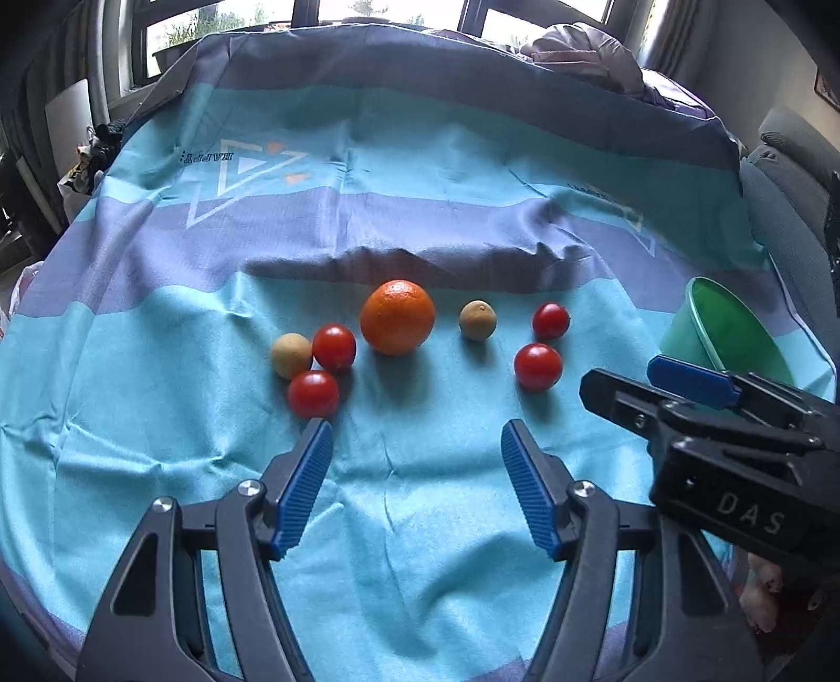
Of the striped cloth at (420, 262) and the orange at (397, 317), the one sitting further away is the striped cloth.
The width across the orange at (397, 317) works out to 4.5 centimeters.
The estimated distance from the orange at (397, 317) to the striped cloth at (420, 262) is 6.4 centimeters.
